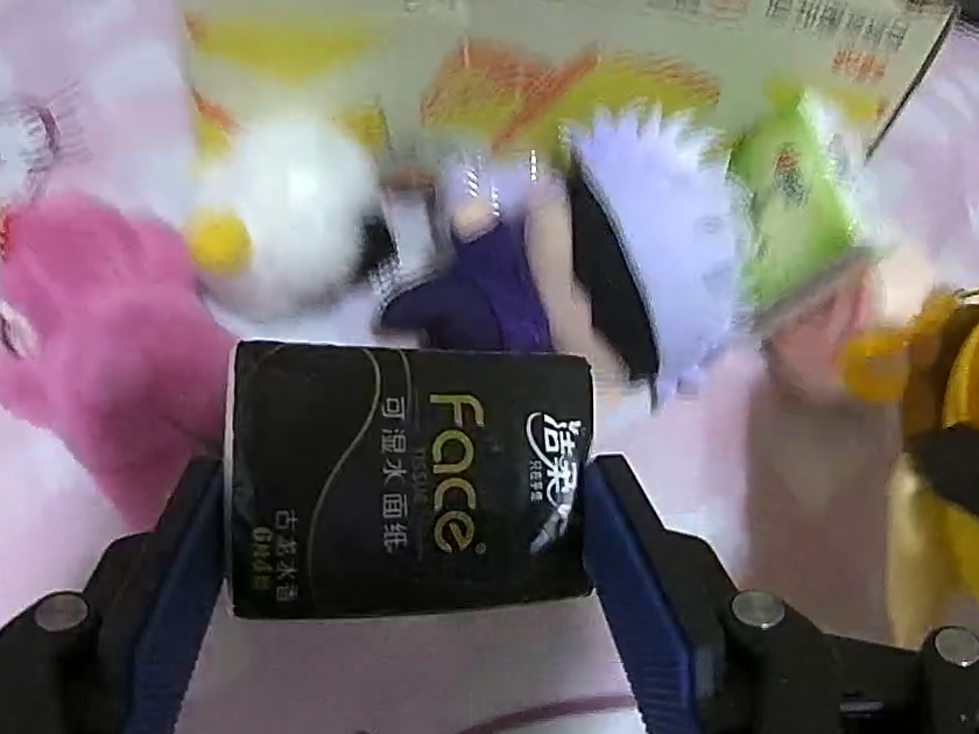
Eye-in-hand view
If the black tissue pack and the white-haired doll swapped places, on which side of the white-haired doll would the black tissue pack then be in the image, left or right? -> right
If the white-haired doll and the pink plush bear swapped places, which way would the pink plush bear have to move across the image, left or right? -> right
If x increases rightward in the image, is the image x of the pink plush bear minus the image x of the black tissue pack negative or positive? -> negative
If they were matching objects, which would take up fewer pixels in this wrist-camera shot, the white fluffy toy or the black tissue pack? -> the white fluffy toy
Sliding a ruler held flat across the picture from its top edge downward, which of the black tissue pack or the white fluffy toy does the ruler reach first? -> the white fluffy toy
